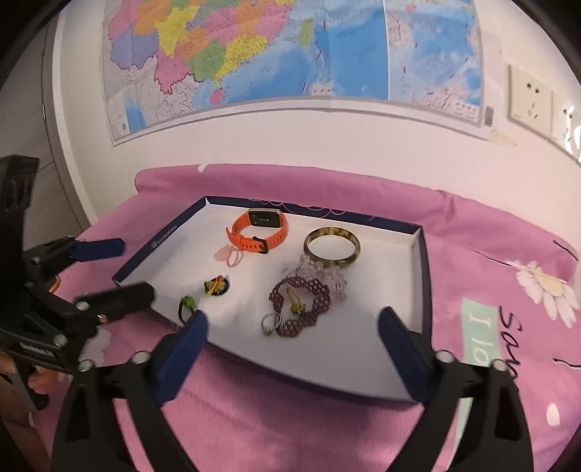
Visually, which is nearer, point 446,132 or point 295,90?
point 446,132

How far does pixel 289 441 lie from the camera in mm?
105

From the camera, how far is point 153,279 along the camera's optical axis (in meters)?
0.221

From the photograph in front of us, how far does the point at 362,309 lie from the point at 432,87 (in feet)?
0.929

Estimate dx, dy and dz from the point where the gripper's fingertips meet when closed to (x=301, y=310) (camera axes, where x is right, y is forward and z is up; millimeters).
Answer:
(7, 52, -13)

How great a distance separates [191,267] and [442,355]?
0.804ft

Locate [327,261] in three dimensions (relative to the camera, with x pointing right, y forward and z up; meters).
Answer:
(0.035, 0.214, -0.010)

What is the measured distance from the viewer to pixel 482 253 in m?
0.215

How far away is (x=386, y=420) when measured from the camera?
0.354 feet

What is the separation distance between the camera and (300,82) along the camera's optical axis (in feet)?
0.817

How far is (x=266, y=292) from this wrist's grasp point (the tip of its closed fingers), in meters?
0.078

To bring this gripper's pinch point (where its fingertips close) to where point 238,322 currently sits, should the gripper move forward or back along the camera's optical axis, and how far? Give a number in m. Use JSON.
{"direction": "forward", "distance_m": 0.052}

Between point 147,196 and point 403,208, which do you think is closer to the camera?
point 403,208

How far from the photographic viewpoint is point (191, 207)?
0.292 meters

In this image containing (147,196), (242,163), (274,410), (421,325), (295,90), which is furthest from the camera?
(147,196)

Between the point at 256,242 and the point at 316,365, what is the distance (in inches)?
5.50

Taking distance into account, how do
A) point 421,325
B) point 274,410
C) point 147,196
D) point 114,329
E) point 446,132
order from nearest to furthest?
1. point 274,410
2. point 421,325
3. point 114,329
4. point 446,132
5. point 147,196

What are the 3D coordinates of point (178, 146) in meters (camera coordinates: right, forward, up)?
(-0.251, 0.408, 0.231)

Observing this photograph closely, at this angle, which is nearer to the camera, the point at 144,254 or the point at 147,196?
the point at 144,254

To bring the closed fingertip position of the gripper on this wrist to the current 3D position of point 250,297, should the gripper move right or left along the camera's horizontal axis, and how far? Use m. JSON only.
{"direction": "left", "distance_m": 0.039}

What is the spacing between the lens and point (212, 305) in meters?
0.196

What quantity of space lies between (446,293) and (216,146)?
0.428m

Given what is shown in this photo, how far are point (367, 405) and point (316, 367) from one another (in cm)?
4.8

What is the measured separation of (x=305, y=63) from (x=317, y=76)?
2.8cm

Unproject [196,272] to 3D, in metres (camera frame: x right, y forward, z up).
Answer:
(-0.105, 0.230, -0.023)

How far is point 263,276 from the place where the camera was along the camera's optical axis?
0.220 metres

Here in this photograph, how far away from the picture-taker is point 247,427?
0.373 feet
